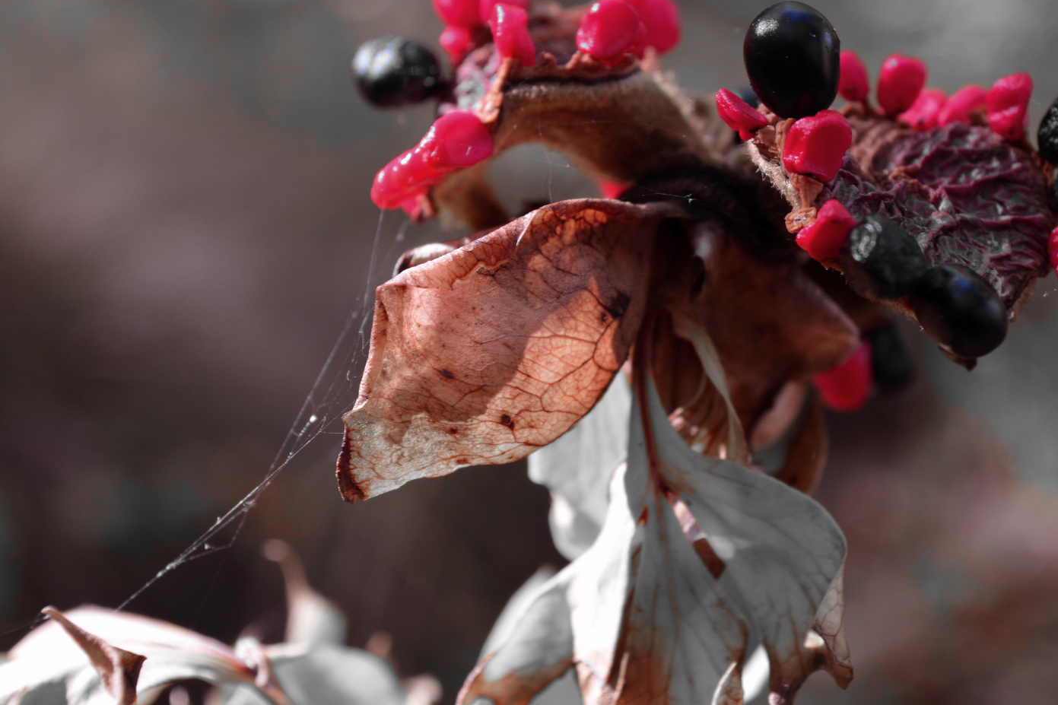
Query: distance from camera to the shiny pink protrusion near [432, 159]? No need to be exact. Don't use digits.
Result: Sixty-eight millimetres
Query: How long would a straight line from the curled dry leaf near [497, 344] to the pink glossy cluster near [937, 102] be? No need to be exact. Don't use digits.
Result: Forty-three millimetres
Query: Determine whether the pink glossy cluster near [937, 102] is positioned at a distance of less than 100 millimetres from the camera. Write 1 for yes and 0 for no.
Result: 1
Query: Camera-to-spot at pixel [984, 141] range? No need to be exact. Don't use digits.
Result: Seventy-one millimetres
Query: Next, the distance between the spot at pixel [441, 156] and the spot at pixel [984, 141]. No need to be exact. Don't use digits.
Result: Forty-one millimetres
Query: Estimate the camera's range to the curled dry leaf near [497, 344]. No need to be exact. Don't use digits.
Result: Sixty-four millimetres
